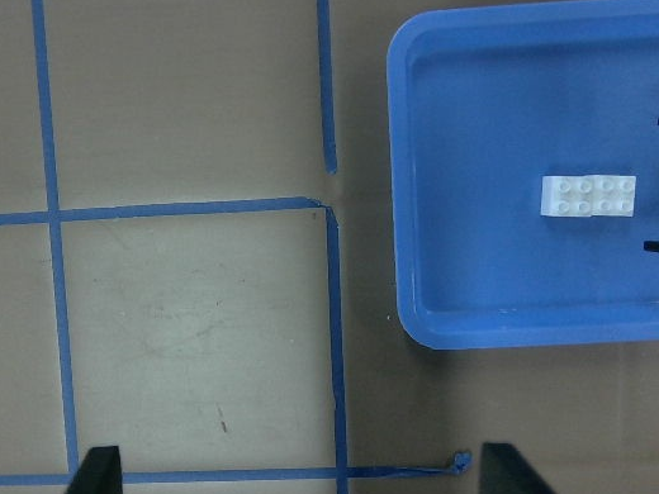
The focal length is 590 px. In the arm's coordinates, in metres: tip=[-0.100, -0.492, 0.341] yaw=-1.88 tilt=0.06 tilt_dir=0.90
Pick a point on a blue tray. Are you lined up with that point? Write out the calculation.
Blue tray: at (510, 95)
Where the gripper would land: (297, 272)
Offset right in the image ≈ 0.177 m
Offset up in the image ≈ 0.147 m
Image right, in the arm's axes = (cos(yaw), sin(yaw)) = (cos(-1.88), sin(-1.88)) = (-0.304, -0.953)
Image up, in the arm's axes = (-sin(yaw), cos(yaw)) = (0.953, -0.304)
Move = offset right × image right + offset up × image up = 0.177 × (-0.304, -0.953) + 0.147 × (0.953, -0.304) = (0.086, -0.213) m
Goal = tip + move = (-0.100, -0.492) + (0.086, -0.213) = (-0.014, -0.705) m
Distance to move = √(0.086² + (-0.213)²) = 0.230 m
Lined up (within 0.02 m)? 0.230 ≥ 0.02, so no
